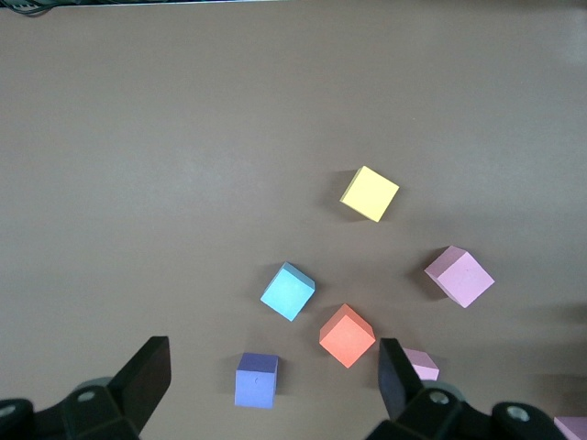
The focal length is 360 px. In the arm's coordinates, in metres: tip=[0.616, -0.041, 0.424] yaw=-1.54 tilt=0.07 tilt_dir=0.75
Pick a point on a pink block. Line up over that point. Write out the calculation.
Pink block: at (455, 270)
Going straight down, the gripper lands at: (302, 251)
Offset right in the image ≈ 0.228 m
Offset up in the image ≈ -0.026 m
Image right, in the arm's axes = (cos(yaw), sin(yaw)) = (cos(-1.54), sin(-1.54)) = (0.031, -1.000)
Image up, in the arm's axes = (-sin(yaw), cos(yaw)) = (1.000, 0.031)
Move = offset right × image right + offset up × image up = 0.228 × (0.031, -1.000) + (-0.026) × (1.000, 0.031) = (-0.019, -0.229) m
New position = tip + move = (0.616, -0.041) + (-0.019, -0.229) = (0.597, -0.270) m
Length of the move = √((-0.019)² + (-0.229)²) = 0.230 m
Lined up already (within 0.02 m)? 0.230 ≥ 0.02, so no
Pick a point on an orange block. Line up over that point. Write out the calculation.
Orange block: at (347, 336)
Going straight down, the gripper lands at: (302, 251)
Offset right in the image ≈ 0.068 m
Offset up in the image ≈ -0.125 m
Image right, in the arm's axes = (cos(yaw), sin(yaw)) = (cos(-1.54), sin(-1.54)) = (0.031, -1.000)
Image up, in the arm's axes = (-sin(yaw), cos(yaw)) = (1.000, 0.031)
Move = offset right × image right + offset up × image up = 0.068 × (0.031, -1.000) + (-0.125) × (1.000, 0.031) = (-0.123, -0.072) m
New position = tip + move = (0.616, -0.041) + (-0.123, -0.072) = (0.493, -0.113) m
Length of the move = √((-0.123)² + (-0.072)²) = 0.143 m
Lined up already (within 0.02 m)? 0.143 ≥ 0.02, so no
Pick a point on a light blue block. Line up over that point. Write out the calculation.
Light blue block: at (290, 289)
Going straight down, the gripper lands at: (302, 251)
Offset right in the image ≈ -0.017 m
Offset up in the image ≈ -0.051 m
Image right, in the arm's axes = (cos(yaw), sin(yaw)) = (cos(-1.54), sin(-1.54)) = (0.031, -1.000)
Image up, in the arm's axes = (-sin(yaw), cos(yaw)) = (1.000, 0.031)
Move = offset right × image right + offset up × image up = -0.017 × (0.031, -1.000) + (-0.051) × (1.000, 0.031) = (-0.052, 0.015) m
New position = tip + move = (0.616, -0.041) + (-0.052, 0.015) = (0.564, -0.026) m
Length of the move = √((-0.052)² + 0.015²) = 0.054 m
Lined up already (within 0.02 m)? 0.054 ≥ 0.02, so no
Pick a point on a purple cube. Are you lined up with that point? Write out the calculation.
Purple cube: at (258, 368)
Going straight down, the gripper lands at: (302, 251)
Offset right in the image ≈ -0.072 m
Offset up in the image ≈ -0.182 m
Image right, in the arm's axes = (cos(yaw), sin(yaw)) = (cos(-1.54), sin(-1.54)) = (0.031, -1.000)
Image up, in the arm's axes = (-sin(yaw), cos(yaw)) = (1.000, 0.031)
Move = offset right × image right + offset up × image up = -0.072 × (0.031, -1.000) + (-0.182) × (1.000, 0.031) = (-0.184, 0.066) m
New position = tip + move = (0.616, -0.041) + (-0.184, 0.066) = (0.432, 0.025) m
Length of the move = √((-0.184)² + 0.066²) = 0.195 m
Lined up (within 0.02 m)? 0.195 ≥ 0.02, so no
